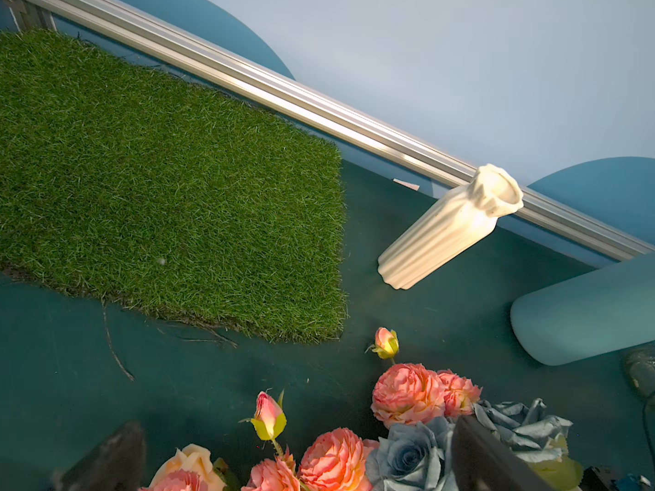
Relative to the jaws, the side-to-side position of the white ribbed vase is 15.5 centimeters right.
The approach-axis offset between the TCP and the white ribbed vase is 21.3 centimeters.
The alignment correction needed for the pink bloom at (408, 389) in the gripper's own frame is 10.7 centimeters right and 15.8 centimeters down.
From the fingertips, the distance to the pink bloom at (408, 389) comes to 23.8 centimeters.
